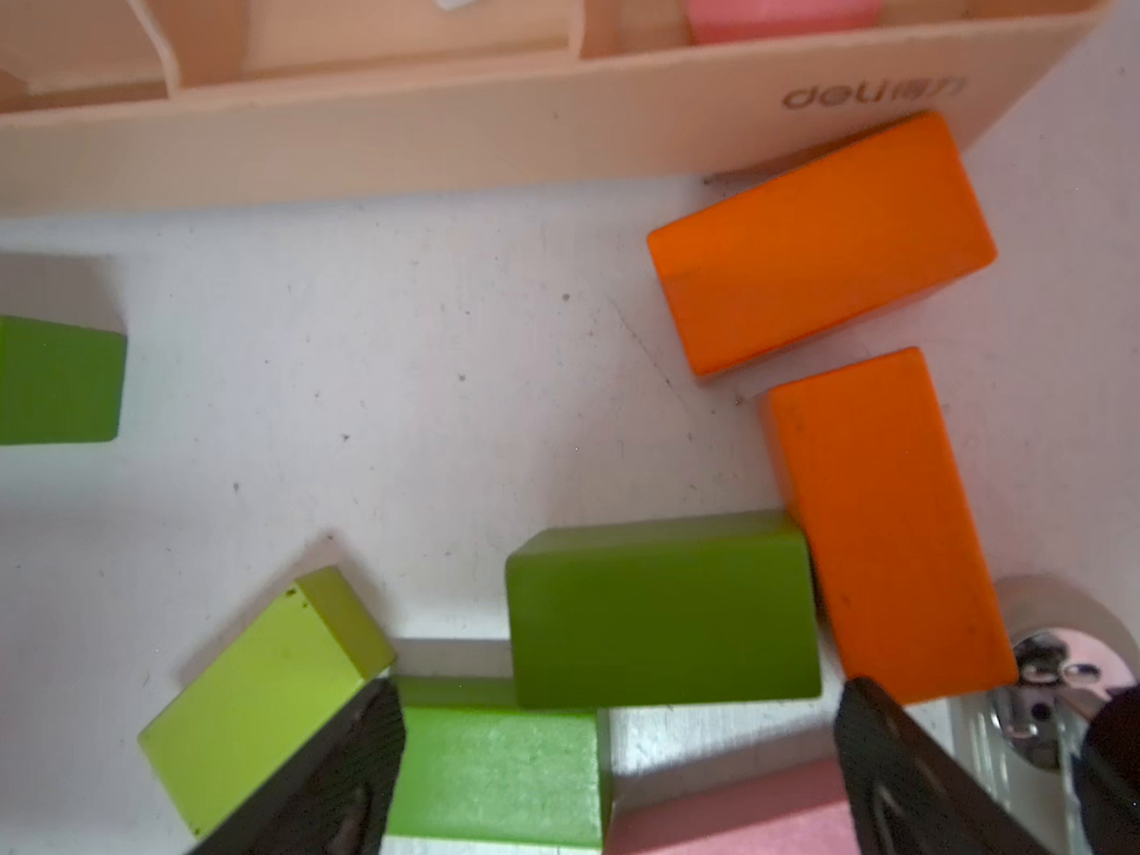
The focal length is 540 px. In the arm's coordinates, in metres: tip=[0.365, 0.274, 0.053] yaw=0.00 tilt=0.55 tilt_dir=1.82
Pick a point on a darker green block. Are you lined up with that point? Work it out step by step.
Darker green block: at (661, 608)
Where the gripper would land: (641, 675)
Error right in the picture ~ 0.004 m
Error up in the picture ~ 0.013 m
Picture right, in the arm's axes = (cos(yaw), sin(yaw)) = (cos(0.00), sin(0.00)) = (1.000, 0.000)
Picture up, in the arm's axes = (-sin(yaw), cos(yaw)) = (0.000, 1.000)
Move = error right * picture right + error up * picture up = 0.004 * (1.000, 0.000) + 0.013 * (0.000, 1.000) = (0.004, 0.013) m
New position = tip + move = (0.365, 0.274) + (0.004, 0.013) = (0.369, 0.287) m
Distance to move = sqrt(0.004**2 + 0.013**2) = 0.014 m
Lined up (within 0.02 m)? 0.014 < 0.02, so yes
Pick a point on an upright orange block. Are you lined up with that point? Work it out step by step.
Upright orange block: at (887, 527)
Where the gripper would land: (641, 675)
Error right in the picture ~ 0.047 m
Error up in the picture ~ 0.029 m
Picture right, in the arm's axes = (cos(yaw), sin(yaw)) = (cos(0.00), sin(0.00)) = (1.000, 0.000)
Picture up, in the arm's axes = (-sin(yaw), cos(yaw)) = (0.000, 1.000)
Move = error right * picture right + error up * picture up = 0.047 * (1.000, 0.000) + 0.029 * (0.000, 1.000) = (0.047, 0.029) m
New position = tip + move = (0.365, 0.274) + (0.047, 0.029) = (0.412, 0.303) m
Distance to move = sqrt(0.047**2 + 0.029**2) = 0.055 m
Lined up (within 0.02 m)? 0.055 >= 0.02, so no
